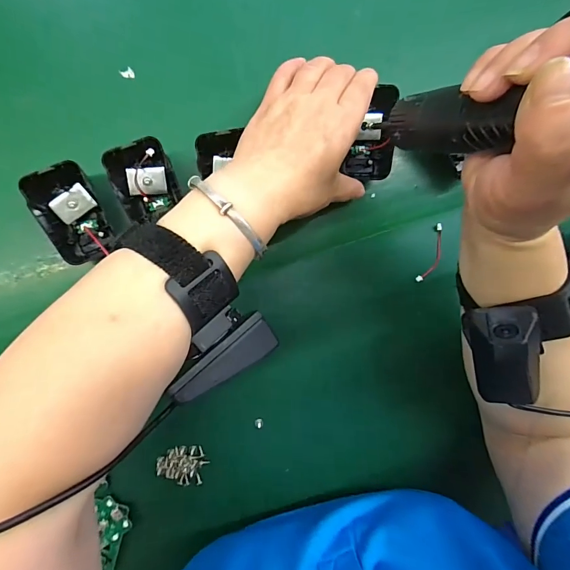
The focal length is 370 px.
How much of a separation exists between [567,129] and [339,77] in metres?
0.164

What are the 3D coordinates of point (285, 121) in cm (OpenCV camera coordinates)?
(0.0, -10.5, 23.1)

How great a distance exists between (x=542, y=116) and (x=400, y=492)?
0.280 metres

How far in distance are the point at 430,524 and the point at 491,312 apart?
16.0cm

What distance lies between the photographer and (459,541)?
242 mm

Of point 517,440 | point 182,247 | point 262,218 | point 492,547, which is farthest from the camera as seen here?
point 517,440

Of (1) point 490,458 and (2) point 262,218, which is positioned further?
(1) point 490,458

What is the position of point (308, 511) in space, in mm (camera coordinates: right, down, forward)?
(18, 178, 298)

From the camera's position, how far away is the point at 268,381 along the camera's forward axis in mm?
323

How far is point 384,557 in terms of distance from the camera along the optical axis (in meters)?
0.247

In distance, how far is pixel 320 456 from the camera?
324 millimetres

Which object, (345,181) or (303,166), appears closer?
(303,166)

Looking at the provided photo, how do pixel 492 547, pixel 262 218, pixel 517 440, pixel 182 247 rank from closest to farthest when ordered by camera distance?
pixel 182 247 < pixel 262 218 < pixel 492 547 < pixel 517 440

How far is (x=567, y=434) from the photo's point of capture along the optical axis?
0.869 ft

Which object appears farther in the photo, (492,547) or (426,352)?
(426,352)

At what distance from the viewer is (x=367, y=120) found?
0.285 m

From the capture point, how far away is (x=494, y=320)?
7.87 inches

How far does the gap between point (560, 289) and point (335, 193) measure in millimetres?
148

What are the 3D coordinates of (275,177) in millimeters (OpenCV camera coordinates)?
(-6, -65, 219)

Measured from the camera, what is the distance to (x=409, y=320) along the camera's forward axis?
312 millimetres

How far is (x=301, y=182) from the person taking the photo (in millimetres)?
227

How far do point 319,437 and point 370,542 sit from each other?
8.5 cm
